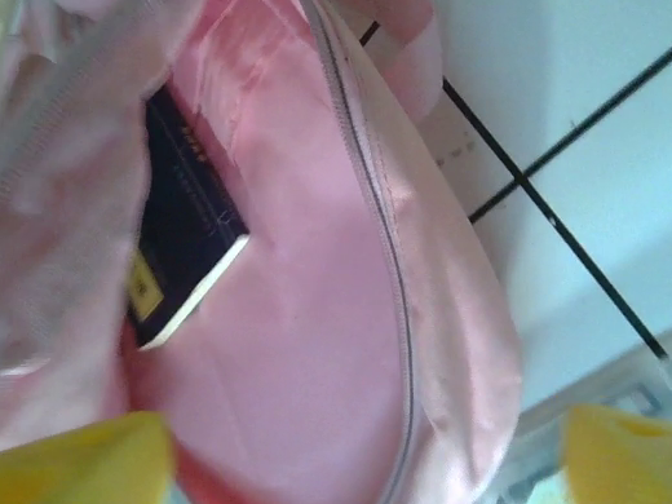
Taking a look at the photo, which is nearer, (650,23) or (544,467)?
(650,23)

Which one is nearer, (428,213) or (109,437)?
(109,437)

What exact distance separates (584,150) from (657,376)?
0.091 m

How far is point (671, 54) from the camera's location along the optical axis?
0.172 metres

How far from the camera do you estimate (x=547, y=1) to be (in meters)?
0.193

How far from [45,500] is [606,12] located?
0.215 metres

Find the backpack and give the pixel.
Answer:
(313, 346)

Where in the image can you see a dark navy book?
[184, 230]

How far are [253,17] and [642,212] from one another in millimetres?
181

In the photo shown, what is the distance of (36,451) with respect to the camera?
7.7cm

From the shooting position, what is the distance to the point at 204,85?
10.04 inches

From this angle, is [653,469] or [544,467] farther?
[544,467]

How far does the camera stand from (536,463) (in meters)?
0.229

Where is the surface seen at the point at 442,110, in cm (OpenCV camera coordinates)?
(4.8, -6.4, 22.8)

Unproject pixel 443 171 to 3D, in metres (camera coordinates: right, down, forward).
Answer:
(0.050, -0.037, 0.233)

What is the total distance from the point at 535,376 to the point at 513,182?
8.6cm

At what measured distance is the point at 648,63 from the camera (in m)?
0.177

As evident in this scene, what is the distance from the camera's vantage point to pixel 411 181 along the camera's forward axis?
0.547ft

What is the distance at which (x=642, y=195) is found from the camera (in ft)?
0.607
